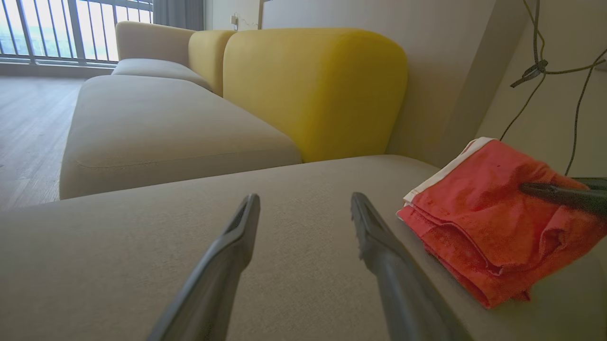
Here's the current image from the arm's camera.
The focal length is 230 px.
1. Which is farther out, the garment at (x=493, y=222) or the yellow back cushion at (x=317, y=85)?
the yellow back cushion
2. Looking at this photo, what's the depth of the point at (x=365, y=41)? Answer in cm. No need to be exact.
62 centimeters
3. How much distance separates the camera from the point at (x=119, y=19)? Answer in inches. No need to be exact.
106 inches
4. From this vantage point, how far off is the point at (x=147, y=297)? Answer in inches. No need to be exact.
7 inches
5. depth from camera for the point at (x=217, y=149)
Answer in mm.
571 millimeters
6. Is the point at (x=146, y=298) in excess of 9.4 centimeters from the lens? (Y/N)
Y
